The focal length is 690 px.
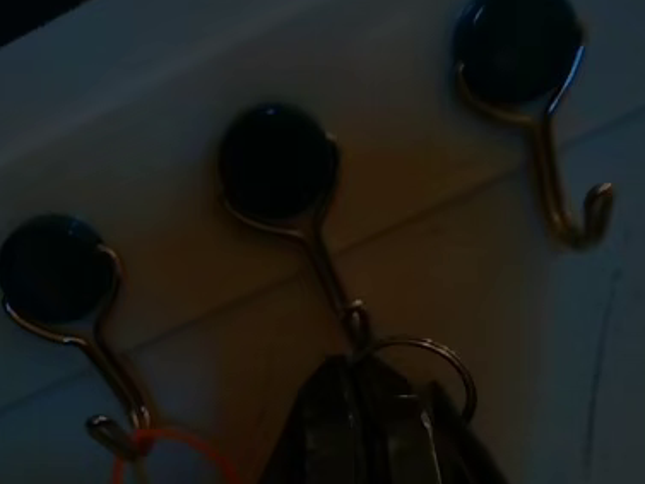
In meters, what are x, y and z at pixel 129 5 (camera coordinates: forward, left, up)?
(0.104, 0.029, 0.035)

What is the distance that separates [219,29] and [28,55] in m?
0.029

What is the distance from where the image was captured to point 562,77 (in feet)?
0.346

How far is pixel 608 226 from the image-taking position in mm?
110

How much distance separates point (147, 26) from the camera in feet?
0.342

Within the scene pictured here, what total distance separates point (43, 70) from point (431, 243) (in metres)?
0.065

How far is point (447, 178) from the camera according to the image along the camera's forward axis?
11.3cm

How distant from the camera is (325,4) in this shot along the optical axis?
0.341ft

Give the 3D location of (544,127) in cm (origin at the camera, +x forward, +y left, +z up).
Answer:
(10.5, -3.3, 1.7)

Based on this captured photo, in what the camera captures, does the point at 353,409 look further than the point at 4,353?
No

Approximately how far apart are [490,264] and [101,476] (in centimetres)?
7.9

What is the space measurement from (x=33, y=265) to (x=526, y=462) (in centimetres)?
9.1

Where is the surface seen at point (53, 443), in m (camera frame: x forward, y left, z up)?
(0.121, 0.049, -0.037)

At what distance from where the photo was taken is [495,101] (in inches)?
4.23

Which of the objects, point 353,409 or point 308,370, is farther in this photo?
point 308,370

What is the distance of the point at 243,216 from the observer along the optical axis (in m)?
0.108

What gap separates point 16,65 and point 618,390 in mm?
112

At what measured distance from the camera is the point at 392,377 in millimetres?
94

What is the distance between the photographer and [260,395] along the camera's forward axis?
4.76 inches

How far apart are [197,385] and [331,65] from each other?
0.191ft
